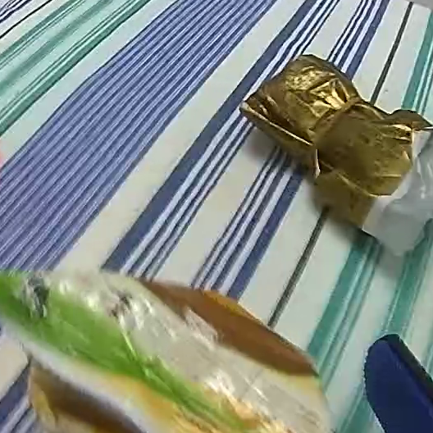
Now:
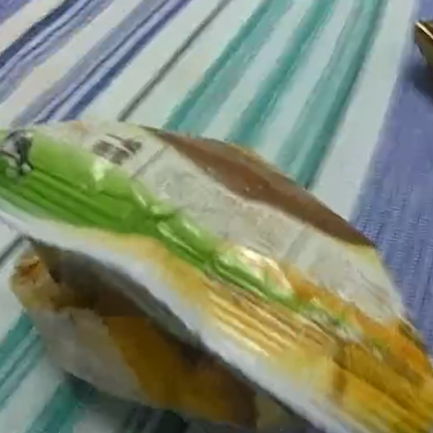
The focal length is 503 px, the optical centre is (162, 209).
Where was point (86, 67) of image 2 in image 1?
hidden
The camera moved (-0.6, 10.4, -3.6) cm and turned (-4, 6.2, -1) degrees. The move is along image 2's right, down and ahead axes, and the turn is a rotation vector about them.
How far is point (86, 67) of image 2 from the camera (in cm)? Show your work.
In image 1: hidden, so can't triangulate
Depth by eye ≈ 17.1 cm
